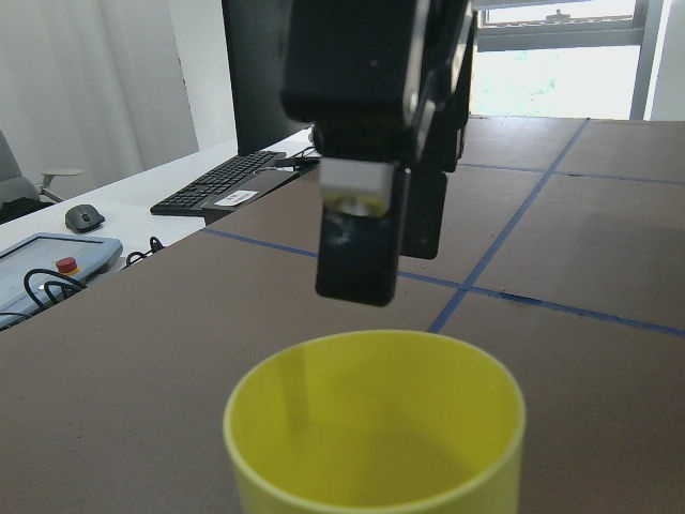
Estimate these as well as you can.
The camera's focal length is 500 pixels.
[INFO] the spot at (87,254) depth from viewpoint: 82.9 cm
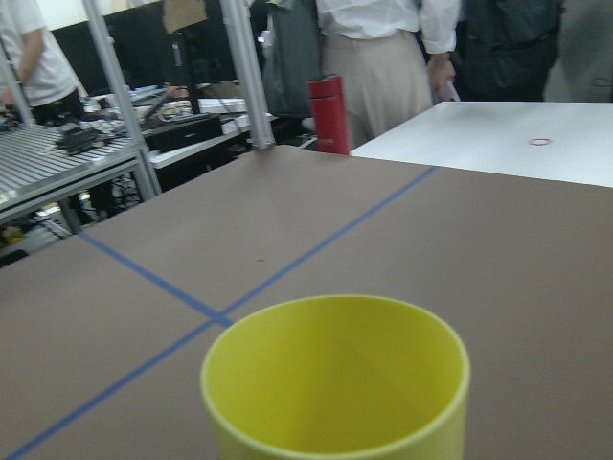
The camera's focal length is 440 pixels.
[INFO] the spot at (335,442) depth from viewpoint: 15.7 cm
